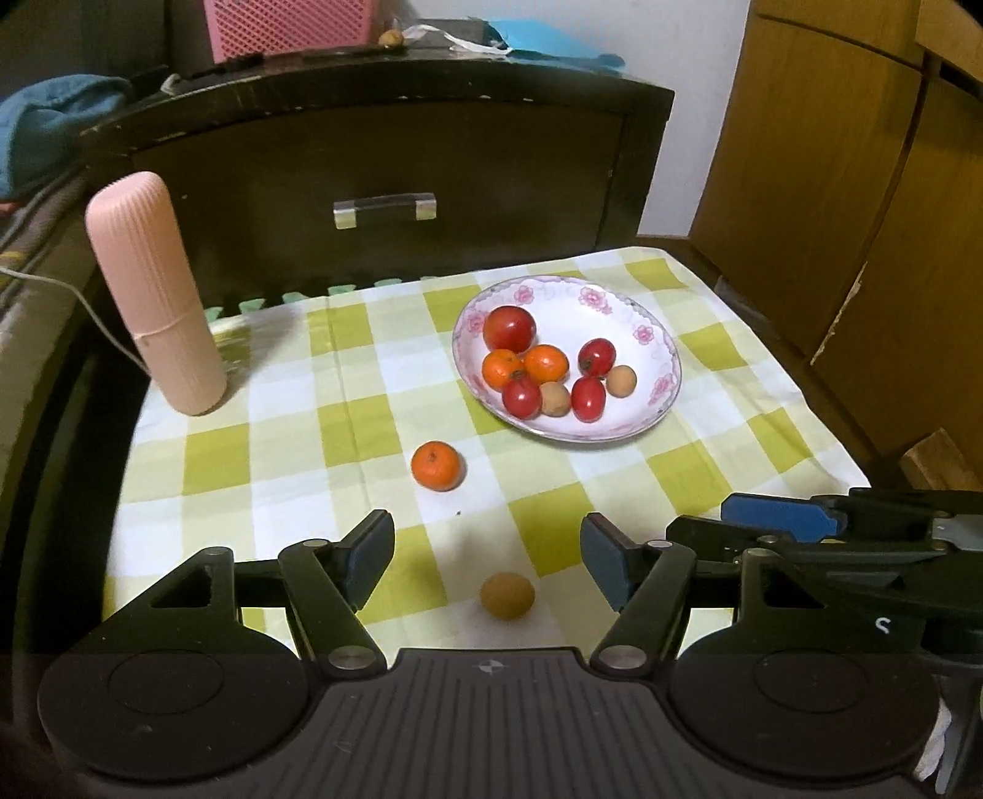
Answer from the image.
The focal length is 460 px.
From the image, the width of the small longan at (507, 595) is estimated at 3.2 cm.
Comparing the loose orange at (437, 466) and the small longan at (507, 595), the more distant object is the loose orange.
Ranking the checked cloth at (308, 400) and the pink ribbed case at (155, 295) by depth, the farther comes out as the checked cloth.
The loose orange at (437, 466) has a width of 3.6 cm.
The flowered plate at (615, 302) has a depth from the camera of 39.5 cm.
